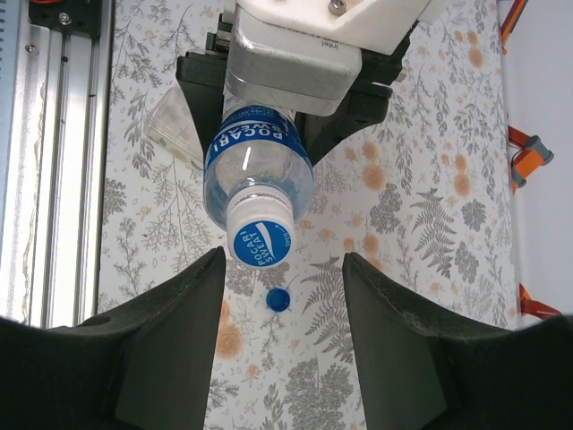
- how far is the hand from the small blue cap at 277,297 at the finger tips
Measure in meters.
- 0.338 m
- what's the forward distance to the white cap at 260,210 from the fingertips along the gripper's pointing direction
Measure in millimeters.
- 15 mm
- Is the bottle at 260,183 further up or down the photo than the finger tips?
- up
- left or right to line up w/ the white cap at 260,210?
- left
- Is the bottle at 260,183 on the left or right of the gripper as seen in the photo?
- left
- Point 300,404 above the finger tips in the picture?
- no
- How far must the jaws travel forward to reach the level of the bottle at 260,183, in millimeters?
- 35 mm
